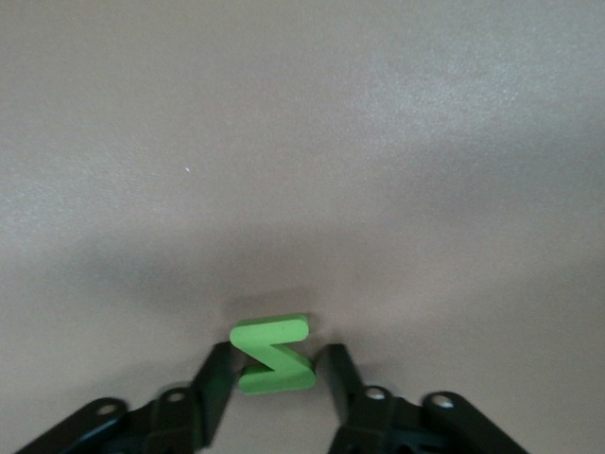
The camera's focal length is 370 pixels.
the point at column 244, row 343 camera depth	148 mm
the point at column 560, row 247 depth (from camera)	146 mm
lens-to-point at column 94, row 359 distance	160 mm
distance camera to the point at column 78, row 260	155 mm
d(the point at column 244, row 343, the point at column 488, row 100)	136 mm
distance from camera to the point at column 92, row 251	154 mm
the point at column 581, row 401 z distance from camera	153 mm
the point at column 92, row 251 → the point at column 78, row 260 length	7 mm
